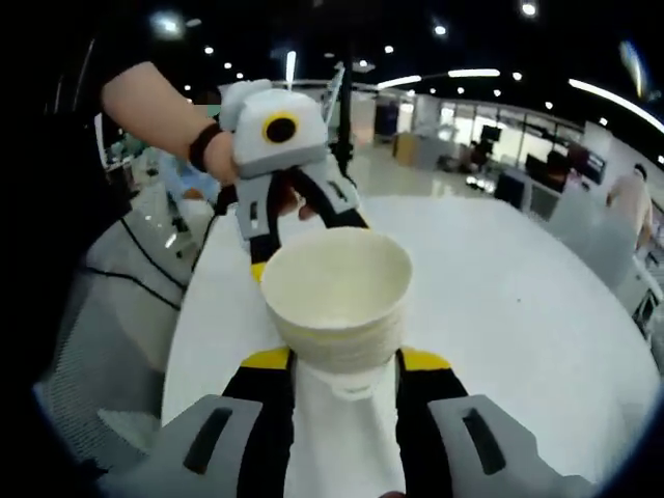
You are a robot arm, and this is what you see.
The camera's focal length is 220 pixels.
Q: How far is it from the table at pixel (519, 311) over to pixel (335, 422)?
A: approximately 14 inches
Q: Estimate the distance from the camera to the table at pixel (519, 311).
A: approximately 12 inches
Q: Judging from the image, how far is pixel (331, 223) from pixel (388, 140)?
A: approximately 221 inches
